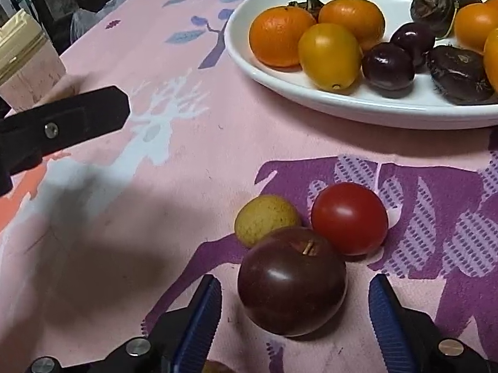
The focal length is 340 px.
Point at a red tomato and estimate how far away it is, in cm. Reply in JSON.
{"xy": [347, 215], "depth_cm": 12.6}
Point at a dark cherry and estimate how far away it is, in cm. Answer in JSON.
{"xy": [387, 68], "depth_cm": 16.6}
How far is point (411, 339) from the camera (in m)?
0.081
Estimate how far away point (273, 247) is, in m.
0.112
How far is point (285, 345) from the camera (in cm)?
12.5
